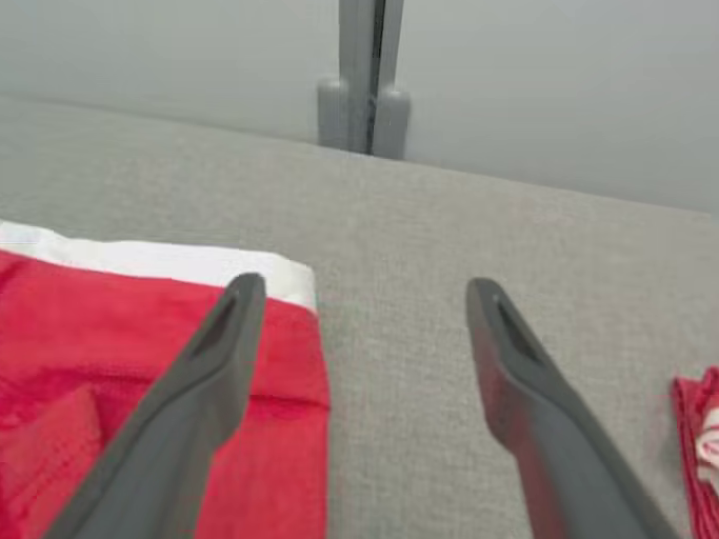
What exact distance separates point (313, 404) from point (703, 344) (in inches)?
7.89

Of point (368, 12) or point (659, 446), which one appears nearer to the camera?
point (659, 446)

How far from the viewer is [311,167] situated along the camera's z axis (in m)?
0.330

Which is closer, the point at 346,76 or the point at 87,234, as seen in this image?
the point at 87,234

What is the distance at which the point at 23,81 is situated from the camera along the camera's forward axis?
0.695m

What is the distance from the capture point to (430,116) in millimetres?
600

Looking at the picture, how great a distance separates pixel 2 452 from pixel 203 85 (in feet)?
1.848

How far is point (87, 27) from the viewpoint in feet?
1.975

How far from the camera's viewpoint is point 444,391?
228 millimetres

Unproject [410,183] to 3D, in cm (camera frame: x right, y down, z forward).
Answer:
(3.2, -5.5, 32.5)

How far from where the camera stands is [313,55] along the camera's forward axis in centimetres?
56.4

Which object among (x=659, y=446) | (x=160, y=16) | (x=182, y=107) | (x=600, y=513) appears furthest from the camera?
(x=182, y=107)

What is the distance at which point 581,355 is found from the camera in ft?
0.801

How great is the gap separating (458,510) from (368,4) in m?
0.481

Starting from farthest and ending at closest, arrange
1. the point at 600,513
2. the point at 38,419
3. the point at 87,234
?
1. the point at 87,234
2. the point at 38,419
3. the point at 600,513

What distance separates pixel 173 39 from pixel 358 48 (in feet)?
0.713

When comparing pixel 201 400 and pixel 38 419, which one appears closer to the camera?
pixel 201 400

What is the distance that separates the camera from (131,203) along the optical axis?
0.965ft

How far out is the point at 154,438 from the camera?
68 millimetres

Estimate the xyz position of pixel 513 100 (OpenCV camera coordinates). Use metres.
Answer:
(0.168, -0.186, 0.556)

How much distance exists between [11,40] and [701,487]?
0.820 metres

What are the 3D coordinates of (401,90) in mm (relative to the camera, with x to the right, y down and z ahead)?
(48, -204, 579)

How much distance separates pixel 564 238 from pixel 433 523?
0.591ft
